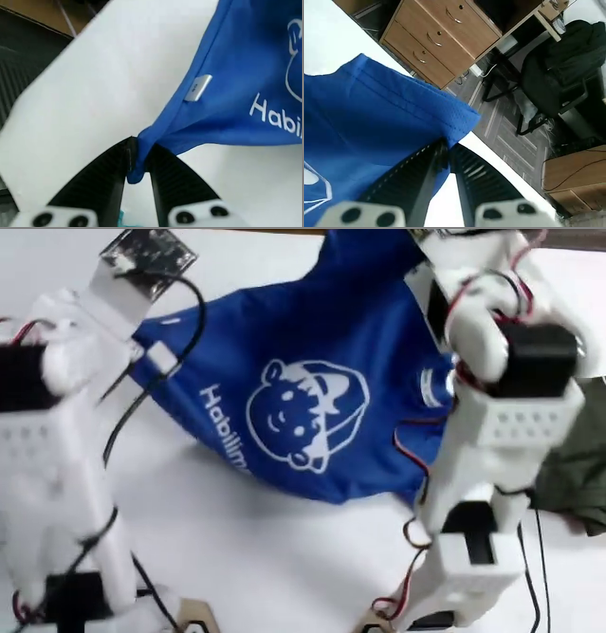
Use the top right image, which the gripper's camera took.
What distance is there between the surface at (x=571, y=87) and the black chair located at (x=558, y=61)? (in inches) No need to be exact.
13 in

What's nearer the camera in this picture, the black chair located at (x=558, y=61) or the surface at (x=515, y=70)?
the black chair located at (x=558, y=61)

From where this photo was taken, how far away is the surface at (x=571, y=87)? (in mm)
2068 mm

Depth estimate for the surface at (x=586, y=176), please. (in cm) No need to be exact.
166 cm

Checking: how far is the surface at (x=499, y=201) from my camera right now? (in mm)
83 mm

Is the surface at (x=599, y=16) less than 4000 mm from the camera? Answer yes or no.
yes

